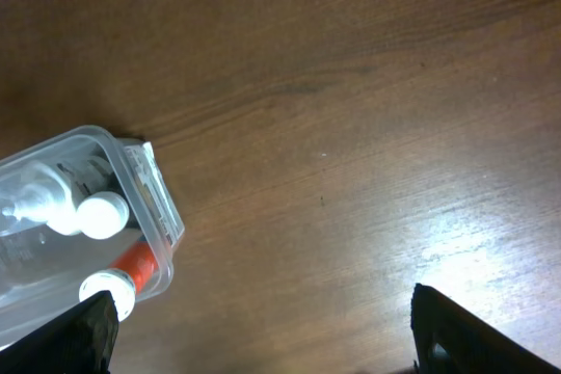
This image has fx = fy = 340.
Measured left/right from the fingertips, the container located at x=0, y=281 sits 28 centimetres to the left.
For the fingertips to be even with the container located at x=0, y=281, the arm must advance 22 centimetres.
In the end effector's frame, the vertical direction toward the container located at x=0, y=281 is down.
